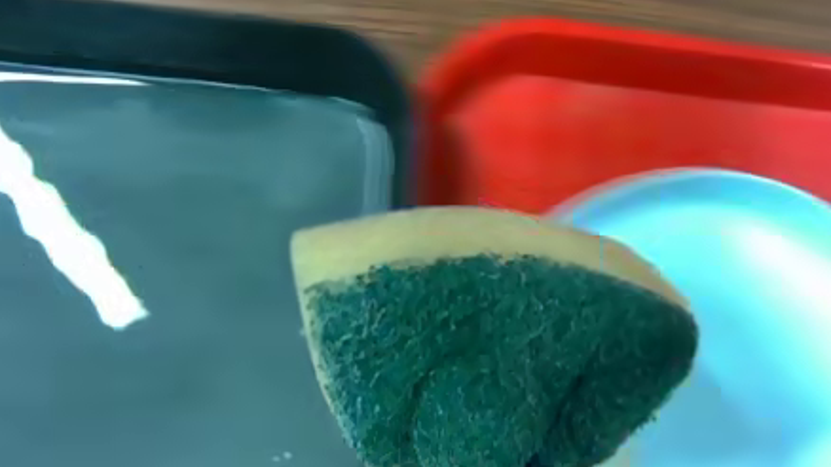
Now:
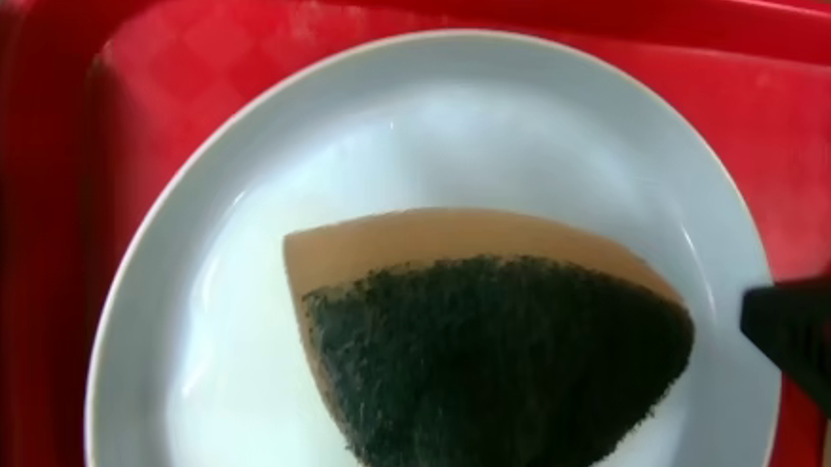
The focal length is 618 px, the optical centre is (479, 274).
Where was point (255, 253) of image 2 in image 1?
hidden
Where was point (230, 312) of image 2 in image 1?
hidden
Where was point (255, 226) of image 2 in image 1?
hidden
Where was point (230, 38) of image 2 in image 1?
[542, 111]
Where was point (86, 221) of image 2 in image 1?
hidden
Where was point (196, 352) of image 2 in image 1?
hidden
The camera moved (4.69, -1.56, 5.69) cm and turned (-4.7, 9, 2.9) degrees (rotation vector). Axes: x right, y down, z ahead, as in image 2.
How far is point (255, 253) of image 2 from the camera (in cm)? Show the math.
In image 1: hidden, so can't triangulate
Depth by eye: about 15.6 cm
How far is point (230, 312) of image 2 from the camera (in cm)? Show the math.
In image 1: hidden, so can't triangulate
Depth by eye: about 15.5 cm
